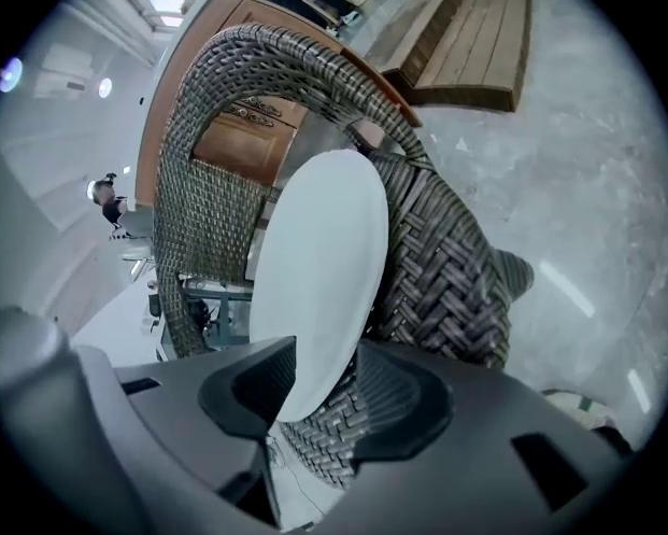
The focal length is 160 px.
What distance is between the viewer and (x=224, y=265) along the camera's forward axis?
13.43 inches

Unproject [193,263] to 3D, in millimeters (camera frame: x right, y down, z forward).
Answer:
(-334, -8, 312)

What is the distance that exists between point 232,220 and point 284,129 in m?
0.256

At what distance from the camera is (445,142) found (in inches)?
15.41

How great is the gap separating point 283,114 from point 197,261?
408 mm

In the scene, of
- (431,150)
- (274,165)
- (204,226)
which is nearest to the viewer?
(204,226)

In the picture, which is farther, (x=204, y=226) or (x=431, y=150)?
(x=431, y=150)

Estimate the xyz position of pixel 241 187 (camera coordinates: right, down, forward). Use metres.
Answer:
(-0.181, -0.155, 0.271)

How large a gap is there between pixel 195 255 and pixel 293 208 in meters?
0.293

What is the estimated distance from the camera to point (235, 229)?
0.318 m

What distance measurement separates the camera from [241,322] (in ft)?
4.077

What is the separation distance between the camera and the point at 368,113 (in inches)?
3.43

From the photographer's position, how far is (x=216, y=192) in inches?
10.33

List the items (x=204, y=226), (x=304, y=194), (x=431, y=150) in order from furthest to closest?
1. (x=431, y=150)
2. (x=204, y=226)
3. (x=304, y=194)

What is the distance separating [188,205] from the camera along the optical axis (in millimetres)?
262

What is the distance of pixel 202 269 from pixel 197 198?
0.542ft

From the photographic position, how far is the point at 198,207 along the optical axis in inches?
10.63

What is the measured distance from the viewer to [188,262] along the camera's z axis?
1.009 feet

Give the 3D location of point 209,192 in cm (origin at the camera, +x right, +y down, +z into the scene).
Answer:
(-25.1, -15.0, 25.9)

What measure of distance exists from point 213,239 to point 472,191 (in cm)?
68.0

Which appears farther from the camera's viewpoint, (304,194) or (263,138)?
(263,138)

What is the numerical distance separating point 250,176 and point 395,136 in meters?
0.379

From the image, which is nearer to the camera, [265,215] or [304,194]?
[304,194]
